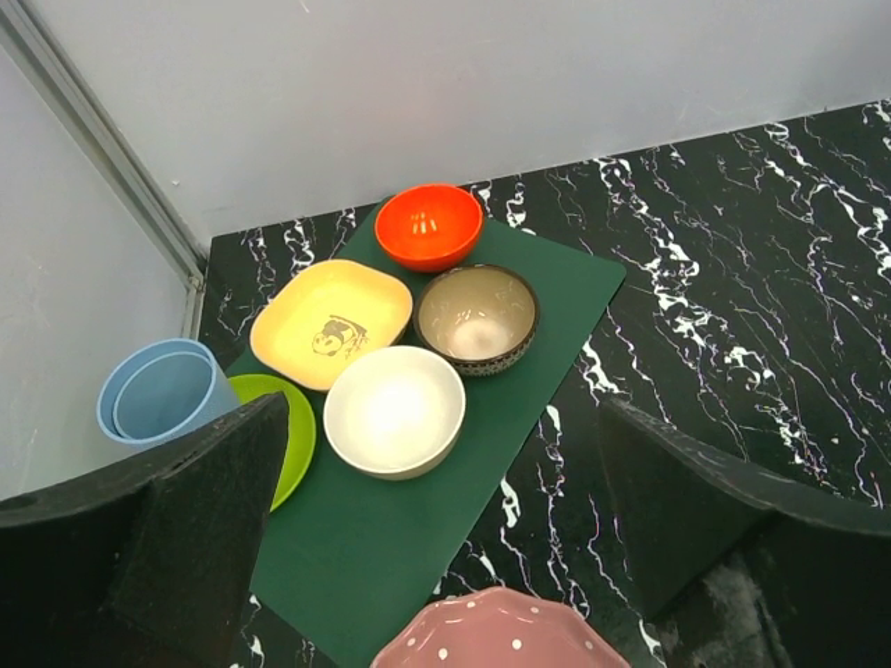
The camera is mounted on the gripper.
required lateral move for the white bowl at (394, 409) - Left
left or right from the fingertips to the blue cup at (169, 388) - Left
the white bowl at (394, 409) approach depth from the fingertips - 6.8in
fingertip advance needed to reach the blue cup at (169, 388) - 6.4in
